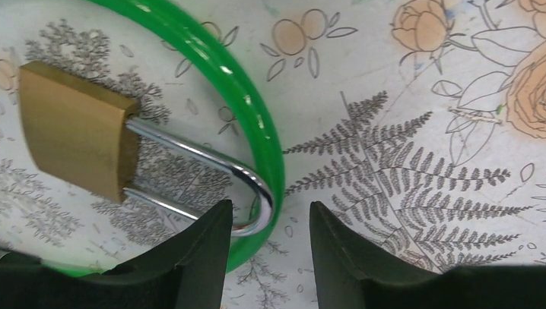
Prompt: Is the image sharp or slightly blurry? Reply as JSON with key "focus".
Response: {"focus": "slightly blurry"}

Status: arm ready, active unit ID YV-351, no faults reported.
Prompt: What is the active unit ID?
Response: YV-351

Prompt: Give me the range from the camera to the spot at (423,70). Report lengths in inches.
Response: 4.5

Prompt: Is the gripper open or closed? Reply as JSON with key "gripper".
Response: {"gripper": "open"}

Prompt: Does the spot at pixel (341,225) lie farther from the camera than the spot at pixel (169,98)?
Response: no

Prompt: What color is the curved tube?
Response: Bright green

